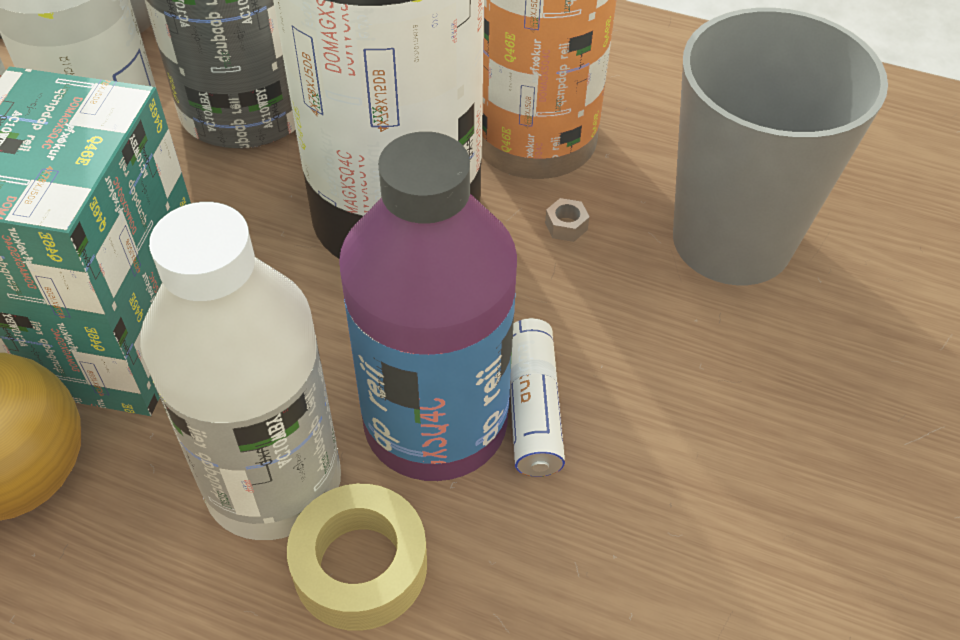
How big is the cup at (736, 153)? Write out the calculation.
Actual size ~ 12.6 cm
Edges: (678, 252), (818, 16)
Apparent size = sqrt((818 - 678)**2 + (252 - 16)**2) = 274 px
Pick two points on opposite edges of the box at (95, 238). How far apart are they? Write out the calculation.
Actual size ~ 14.2 cm
Edges: (95, 79), (95, 405)
Apparent size = 405 - 79 = 326 px
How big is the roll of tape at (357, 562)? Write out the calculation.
Actual size ~ 5.6 cm
Edges: (357, 484), (357, 630)
Apparent size = 630 - 484 = 146 px
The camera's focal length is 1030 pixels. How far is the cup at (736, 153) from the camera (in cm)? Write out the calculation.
Distance = focal length * actual size / apparent size = 1030 * 12.6 / 274 = 47.4 cm
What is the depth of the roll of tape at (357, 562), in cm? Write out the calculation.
Distance = focal length * actual size / apparent size = 1030 * 5.6 / 146 = 39.5 cm
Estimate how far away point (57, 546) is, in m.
0.417
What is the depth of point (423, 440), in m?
0.411
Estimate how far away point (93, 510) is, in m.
0.427
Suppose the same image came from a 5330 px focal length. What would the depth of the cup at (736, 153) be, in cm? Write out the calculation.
Distance = focal length * actual size / apparent size = 5330 * 12.6 / 274 = 245.1 cm
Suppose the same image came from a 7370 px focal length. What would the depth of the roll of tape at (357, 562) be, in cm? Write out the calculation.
Distance = focal length * actual size / apparent size = 7370 * 5.6 / 146 = 282.7 cm
